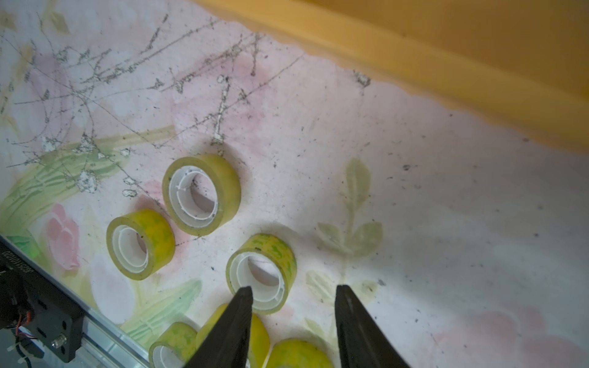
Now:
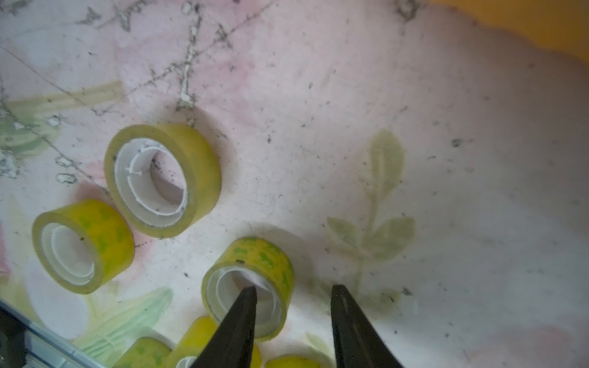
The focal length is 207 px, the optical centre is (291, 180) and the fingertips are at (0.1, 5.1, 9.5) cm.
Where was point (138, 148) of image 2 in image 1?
[185, 172]
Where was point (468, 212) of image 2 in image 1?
[421, 219]
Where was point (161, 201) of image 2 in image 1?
[197, 209]
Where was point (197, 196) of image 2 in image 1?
[224, 206]
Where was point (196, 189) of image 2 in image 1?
[224, 201]
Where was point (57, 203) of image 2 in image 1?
[121, 212]
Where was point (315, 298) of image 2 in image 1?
[311, 288]
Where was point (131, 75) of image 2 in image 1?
[181, 121]
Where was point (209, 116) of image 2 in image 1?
[233, 149]
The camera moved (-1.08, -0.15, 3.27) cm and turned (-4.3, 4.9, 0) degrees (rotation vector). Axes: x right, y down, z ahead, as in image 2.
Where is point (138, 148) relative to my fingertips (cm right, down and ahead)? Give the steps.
Match in image 1: (185, 172)
Lens distortion: small
Corrected for the turn = (185, 172) rotated by (4.3, -4.9, 0) degrees = (161, 156)
Shift in x = 161 - 138 = 23 px
Pixels from centre = 161 - 291 = -130 px
Depth = (focal length * move right - pixels from centre * move ahead) / shift = (207 * (-1.08) - (-130) * 3.27) / 23 = (-223.56 - (-425.1)) / 23 = 201.54 / 23 = 8.8 cm
Right of the camera = (x - centre x) * depth / focal length = (138 - 291) * 8.8 / 207 = -6.5 cm
Down from the camera = (y - centre y) * depth / focal length = (148 - 180) * 8.8 / 207 = -1.4 cm
From the fingertips = (right, down, depth) - fingertips = (-6.5, -1.4, 8.8) - (0.1, 5.1, 9.5) = (-6.6, -6.5, -0.7) cm
Between the fingers? no
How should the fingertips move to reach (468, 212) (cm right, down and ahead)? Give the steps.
Match in image 1: (421, 219)
Lens distortion: small
Corrected for the turn = (421, 219) rotated by (4.3, -4.9, 0) degrees = (396, 202)
Shift in x = 396 - 468 = -72 px
Pixels from centre = 396 - 291 = 105 px
Depth = (focal length * move right - pixels from centre * move ahead) / shift = (207 * (-1.08) - 105 * 3.27) / (-72) = (-223.56 - 343.35) / (-72) = -566.91 / (-72) = 7.9 cm
Right of the camera = (x - centre x) * depth / focal length = (468 - 291) * 7.9 / 207 = 6.8 cm
Down from the camera = (y - centre y) * depth / focal length = (212 - 180) * 7.9 / 207 = 1.2 cm
From the fingertips = (right, down, depth) - fingertips = (6.8, 1.2, 7.9) - (0.1, 5.1, 9.5) = (6.7, -3.9, -1.6) cm
Between the fingers? no
